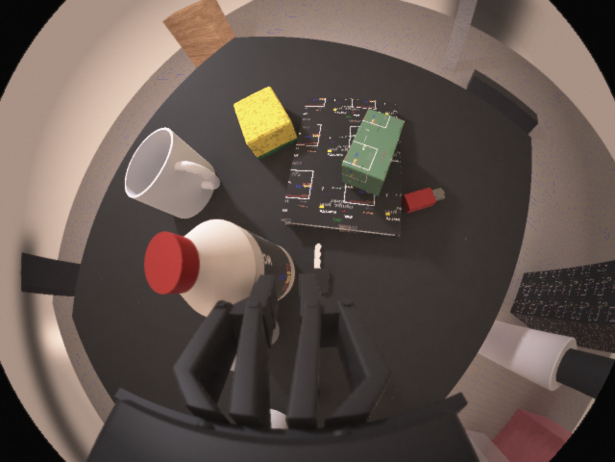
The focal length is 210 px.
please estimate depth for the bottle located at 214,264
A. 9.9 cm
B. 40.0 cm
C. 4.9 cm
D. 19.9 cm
A.
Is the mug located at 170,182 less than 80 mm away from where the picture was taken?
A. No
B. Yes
A.
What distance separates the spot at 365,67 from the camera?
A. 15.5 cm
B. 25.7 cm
B.
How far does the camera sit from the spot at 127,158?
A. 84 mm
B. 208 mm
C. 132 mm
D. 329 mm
D.
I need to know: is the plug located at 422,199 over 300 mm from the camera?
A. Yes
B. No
B.
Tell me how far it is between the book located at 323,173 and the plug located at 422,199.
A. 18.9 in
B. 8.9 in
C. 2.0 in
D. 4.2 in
D.
